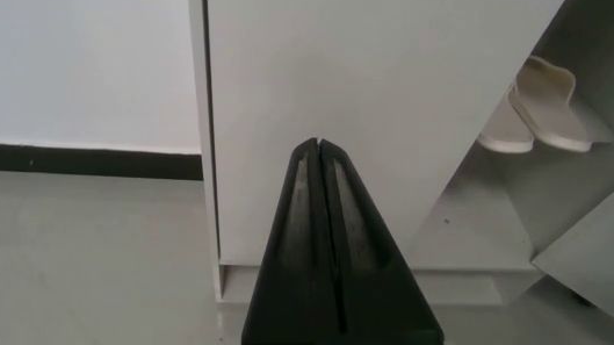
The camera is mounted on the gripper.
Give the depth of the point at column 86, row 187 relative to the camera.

roughly 67.8 cm

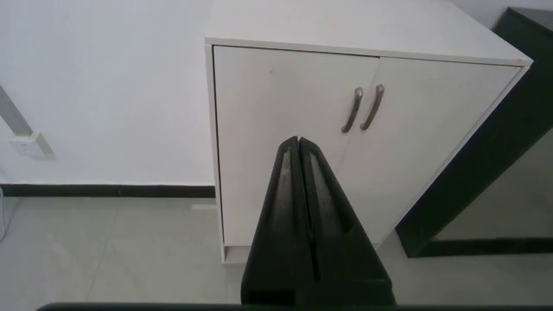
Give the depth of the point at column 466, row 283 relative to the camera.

roughly 94.6 cm

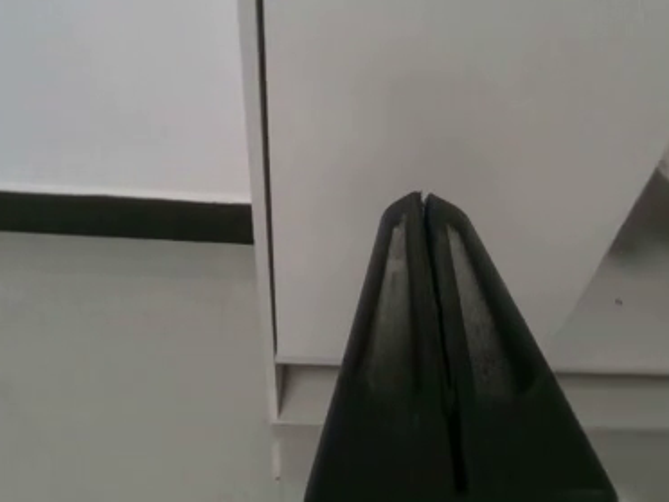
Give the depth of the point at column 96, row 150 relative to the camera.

roughly 67.0 cm

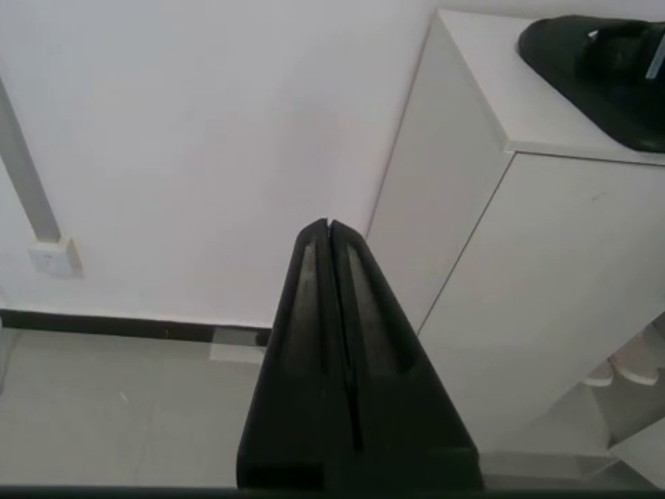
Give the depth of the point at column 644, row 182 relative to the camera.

roughly 34.9 cm

